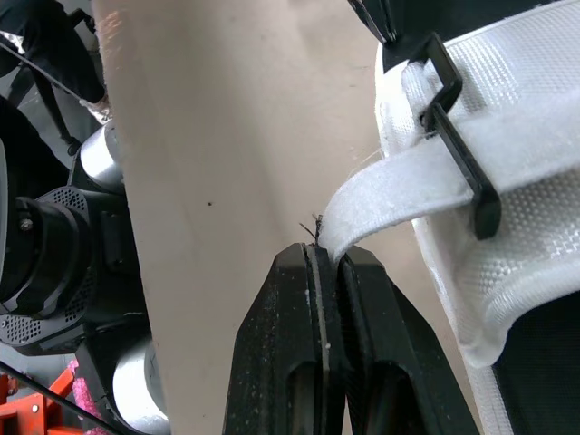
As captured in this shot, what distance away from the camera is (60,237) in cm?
25.2

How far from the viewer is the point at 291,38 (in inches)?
7.45

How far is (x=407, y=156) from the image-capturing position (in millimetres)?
74

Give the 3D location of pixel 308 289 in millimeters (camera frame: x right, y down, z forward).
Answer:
(3, 13, 68)

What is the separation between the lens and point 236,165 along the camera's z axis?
0.174 metres

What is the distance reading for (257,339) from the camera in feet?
0.206

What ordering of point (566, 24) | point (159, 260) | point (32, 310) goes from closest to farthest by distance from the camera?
point (566, 24), point (159, 260), point (32, 310)

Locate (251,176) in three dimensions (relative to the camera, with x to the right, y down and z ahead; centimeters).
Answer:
(-1.9, -2.1, 17.1)

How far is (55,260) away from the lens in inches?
9.71

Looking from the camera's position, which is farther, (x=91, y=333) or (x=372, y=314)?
(x=91, y=333)

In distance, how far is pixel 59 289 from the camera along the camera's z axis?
250 millimetres

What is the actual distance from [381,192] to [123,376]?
27.8 centimetres

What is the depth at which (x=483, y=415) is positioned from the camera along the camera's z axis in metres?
0.097

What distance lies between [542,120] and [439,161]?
0.023 meters

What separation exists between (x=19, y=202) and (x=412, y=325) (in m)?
0.277

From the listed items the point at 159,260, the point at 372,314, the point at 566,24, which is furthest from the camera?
the point at 159,260

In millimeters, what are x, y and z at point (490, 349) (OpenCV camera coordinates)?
(49, 32, 86)

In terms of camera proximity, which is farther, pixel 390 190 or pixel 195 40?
pixel 195 40

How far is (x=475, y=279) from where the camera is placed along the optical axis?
8.2 centimetres

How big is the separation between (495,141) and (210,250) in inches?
4.92

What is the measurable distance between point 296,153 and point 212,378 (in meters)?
0.105

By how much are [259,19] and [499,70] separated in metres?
0.150

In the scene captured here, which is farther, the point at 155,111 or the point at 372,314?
the point at 155,111
